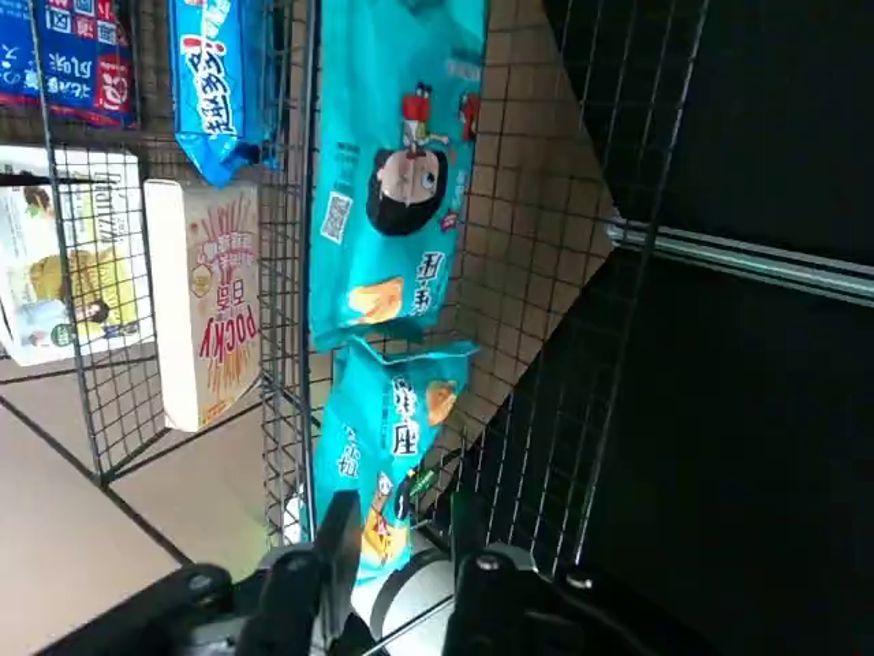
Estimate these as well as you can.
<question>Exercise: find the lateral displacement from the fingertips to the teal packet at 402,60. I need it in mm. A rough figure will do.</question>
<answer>2 to the left</answer>
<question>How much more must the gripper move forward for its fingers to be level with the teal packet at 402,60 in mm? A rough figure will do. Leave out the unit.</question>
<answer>10</answer>
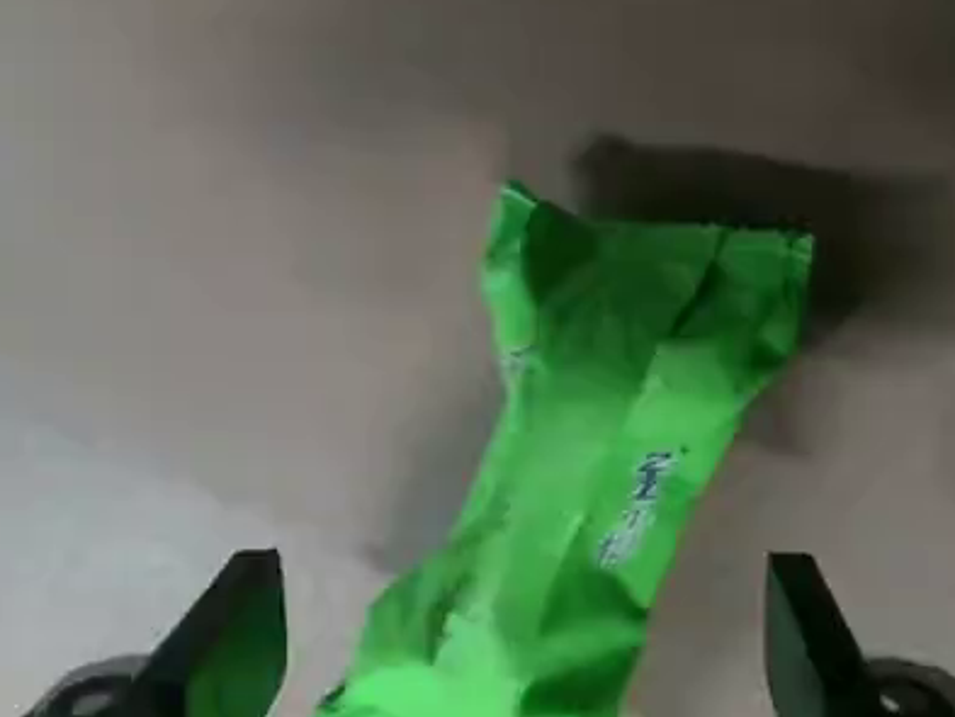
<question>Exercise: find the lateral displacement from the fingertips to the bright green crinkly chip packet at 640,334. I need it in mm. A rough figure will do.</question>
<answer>18 to the right</answer>
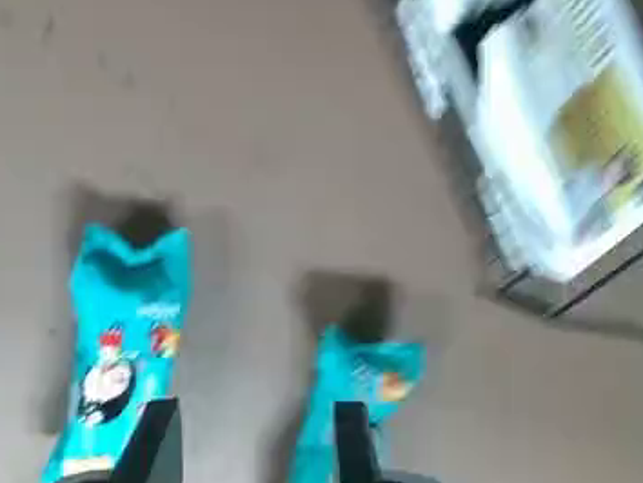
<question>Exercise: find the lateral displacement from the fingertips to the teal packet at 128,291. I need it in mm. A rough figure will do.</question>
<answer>67 to the left</answer>
